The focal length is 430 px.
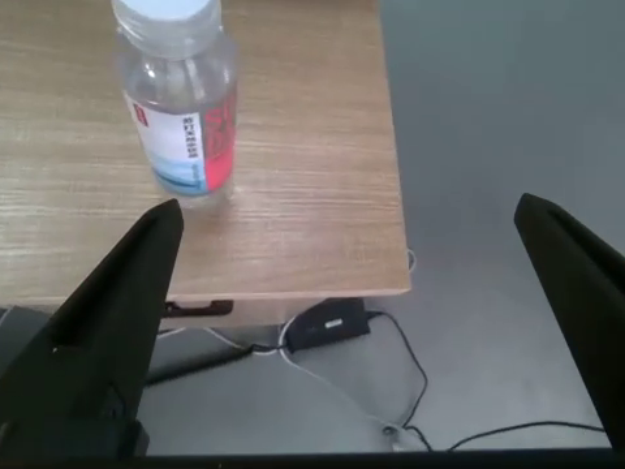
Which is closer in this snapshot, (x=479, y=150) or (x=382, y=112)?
(x=382, y=112)

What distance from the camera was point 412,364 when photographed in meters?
1.06

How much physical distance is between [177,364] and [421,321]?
598mm

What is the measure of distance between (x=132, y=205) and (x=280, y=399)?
0.77 metres

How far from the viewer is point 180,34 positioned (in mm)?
159

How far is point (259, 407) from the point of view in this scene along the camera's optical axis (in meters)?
0.96

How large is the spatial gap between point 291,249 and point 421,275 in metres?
0.84

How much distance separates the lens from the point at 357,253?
0.35 metres

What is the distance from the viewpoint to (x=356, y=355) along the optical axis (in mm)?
1027

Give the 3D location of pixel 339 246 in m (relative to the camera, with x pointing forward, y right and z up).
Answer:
(0.349, 0.022, -0.010)

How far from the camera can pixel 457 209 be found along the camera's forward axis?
1.18m

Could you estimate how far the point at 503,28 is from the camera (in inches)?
55.04

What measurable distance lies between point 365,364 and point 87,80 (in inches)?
34.43

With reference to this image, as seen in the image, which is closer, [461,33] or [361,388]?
[361,388]

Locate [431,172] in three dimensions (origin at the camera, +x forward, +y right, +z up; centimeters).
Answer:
(121.6, 34.0, 17.7)

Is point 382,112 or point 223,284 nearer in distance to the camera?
point 223,284

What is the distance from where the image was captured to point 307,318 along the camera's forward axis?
3.333 feet

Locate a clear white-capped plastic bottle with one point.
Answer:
(176, 111)
